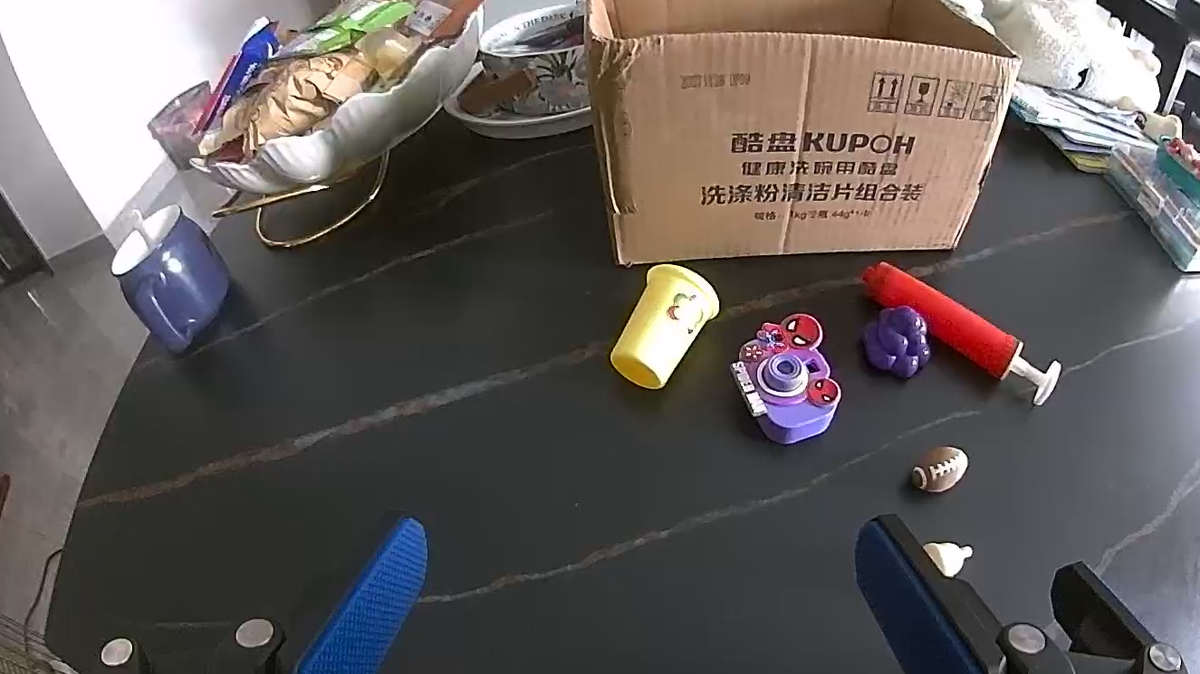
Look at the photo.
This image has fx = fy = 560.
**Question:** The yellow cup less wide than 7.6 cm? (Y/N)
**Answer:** Y

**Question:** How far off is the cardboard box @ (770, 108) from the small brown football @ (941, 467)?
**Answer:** 19.2 cm

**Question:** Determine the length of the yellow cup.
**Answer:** 6.4 cm

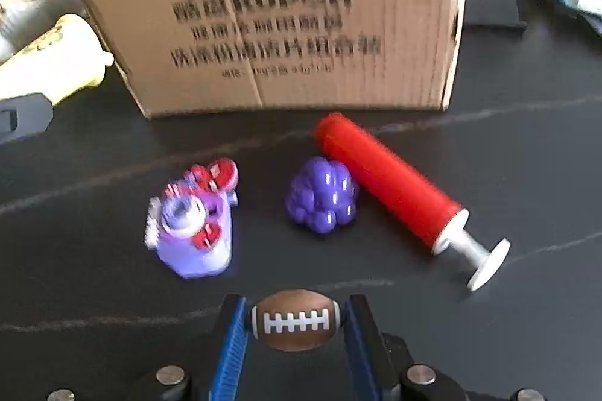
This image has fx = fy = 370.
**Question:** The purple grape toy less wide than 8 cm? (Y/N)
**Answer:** Y

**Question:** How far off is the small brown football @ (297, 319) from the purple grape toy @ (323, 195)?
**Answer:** 8.6 cm

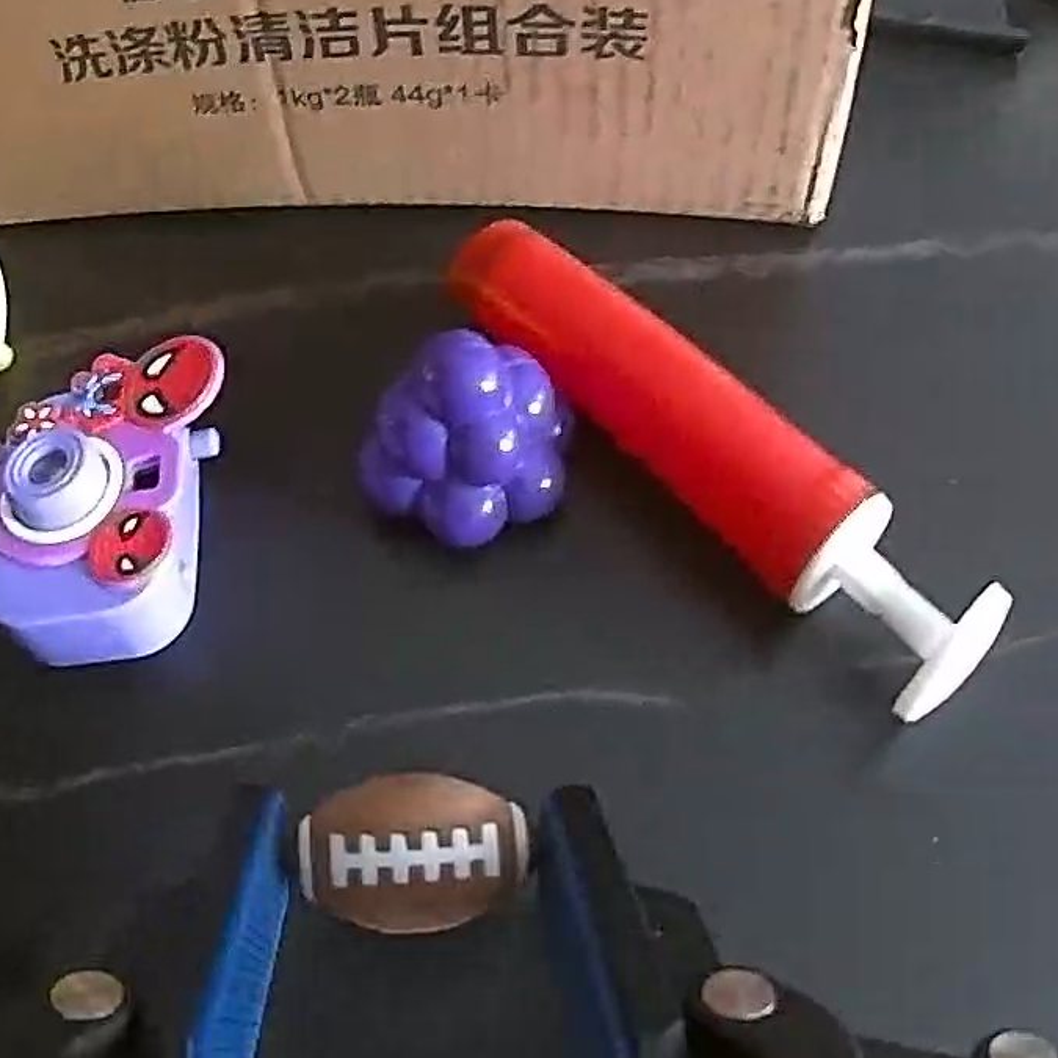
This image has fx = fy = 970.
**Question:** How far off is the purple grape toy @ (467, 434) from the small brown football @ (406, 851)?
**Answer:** 7.4 cm

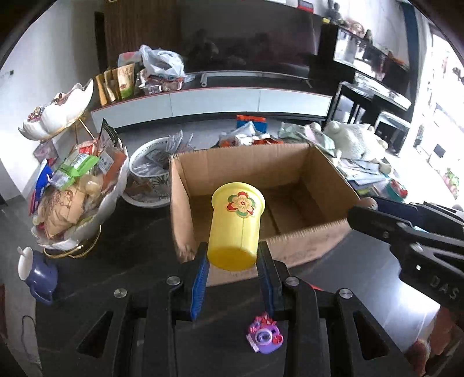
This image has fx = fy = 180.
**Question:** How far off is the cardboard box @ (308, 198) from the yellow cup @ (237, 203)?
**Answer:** 22.8 cm

